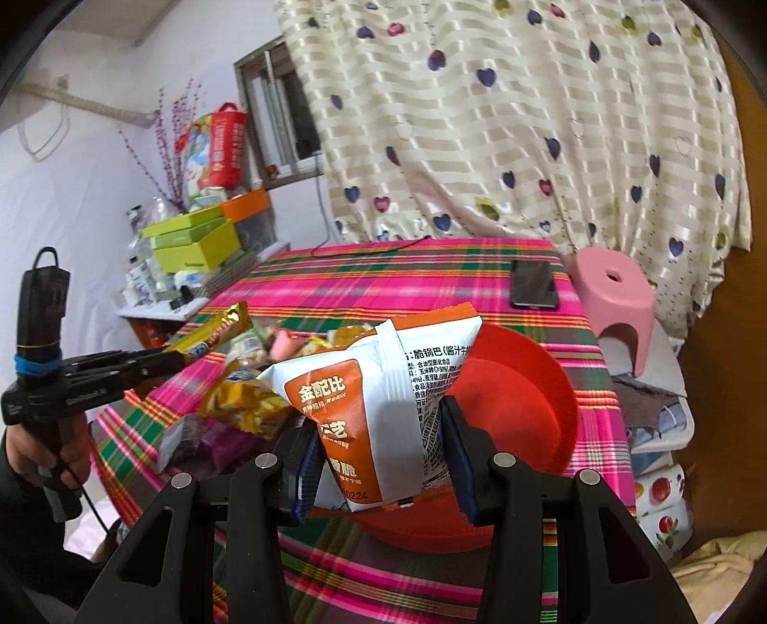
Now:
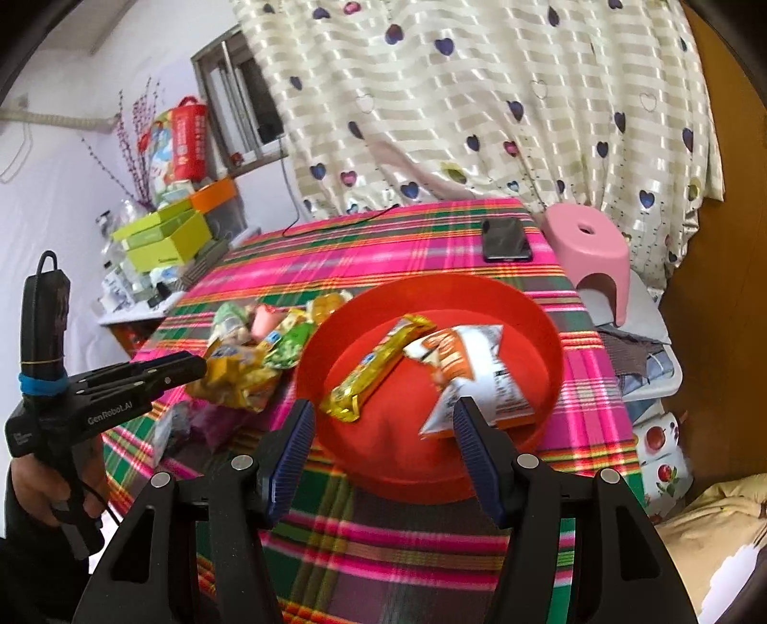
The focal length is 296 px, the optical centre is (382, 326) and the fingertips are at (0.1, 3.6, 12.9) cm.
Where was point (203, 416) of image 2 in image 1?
[213, 435]
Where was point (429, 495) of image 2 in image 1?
[426, 546]
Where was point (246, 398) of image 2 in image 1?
[257, 425]
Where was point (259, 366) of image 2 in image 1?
[274, 393]
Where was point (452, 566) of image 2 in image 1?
[445, 613]
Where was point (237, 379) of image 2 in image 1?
[251, 405]
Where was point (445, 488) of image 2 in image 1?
[444, 539]
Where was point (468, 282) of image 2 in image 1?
[492, 333]
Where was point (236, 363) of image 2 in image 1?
[252, 388]
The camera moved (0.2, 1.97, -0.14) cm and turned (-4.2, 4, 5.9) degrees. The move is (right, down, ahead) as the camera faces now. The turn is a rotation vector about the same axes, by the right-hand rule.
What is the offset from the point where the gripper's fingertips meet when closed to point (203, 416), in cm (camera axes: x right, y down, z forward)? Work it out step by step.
In image 1: (213, 435)
Lens distortion: too large to triangulate
Depth by eye ≈ 24.7 cm
Right of the camera ≈ -18.0 cm
Down from the camera ≈ 9.0 cm
Offset = (right, down, depth) - fingertips = (-18.0, 9.0, 24.7) - (0.1, 3.6, 12.9) = (-18.1, 5.4, 11.8) cm
Between the fingers? no
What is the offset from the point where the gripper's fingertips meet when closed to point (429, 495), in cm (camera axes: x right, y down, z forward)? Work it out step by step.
In image 1: (426, 546)
Lens distortion: too large to triangulate
Depth by eye ≈ 15.9 cm
Right of the camera ≈ 2.9 cm
Down from the camera ≈ 10.4 cm
Offset = (right, down, depth) - fingertips = (2.9, 10.4, 15.9) - (0.1, 3.6, 12.9) = (2.8, 6.8, 3.0) cm
Between the fingers? no
